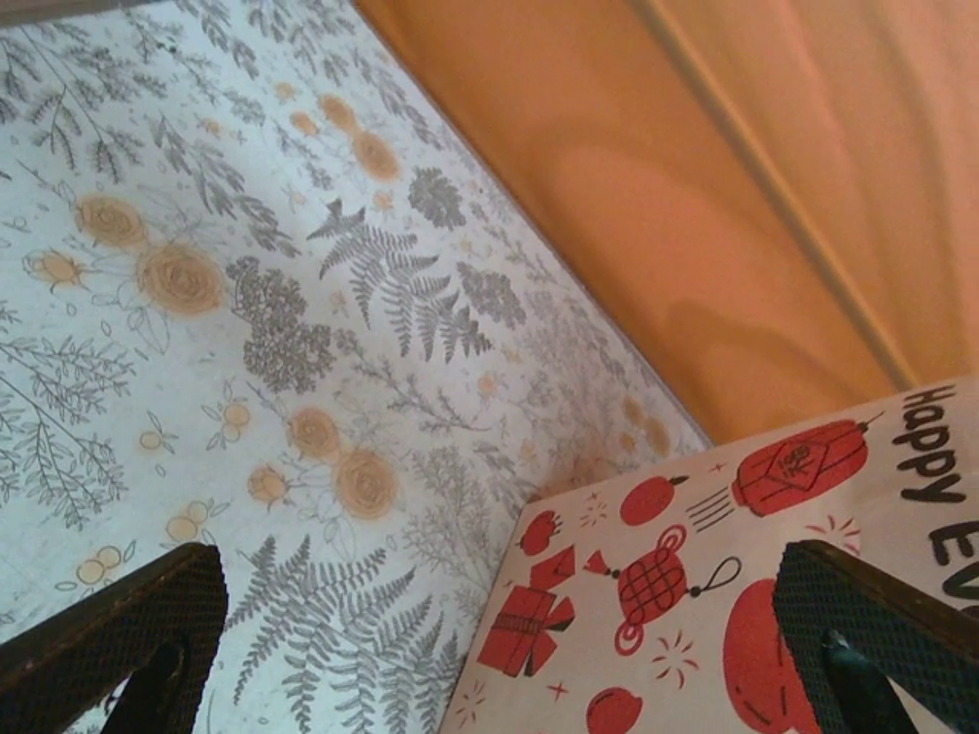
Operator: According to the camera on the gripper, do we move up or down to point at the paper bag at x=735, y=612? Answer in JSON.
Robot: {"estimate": "down"}
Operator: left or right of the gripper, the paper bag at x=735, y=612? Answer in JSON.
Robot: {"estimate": "right"}
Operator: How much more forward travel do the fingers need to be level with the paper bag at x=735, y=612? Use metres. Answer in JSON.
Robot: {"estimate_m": 0.099}
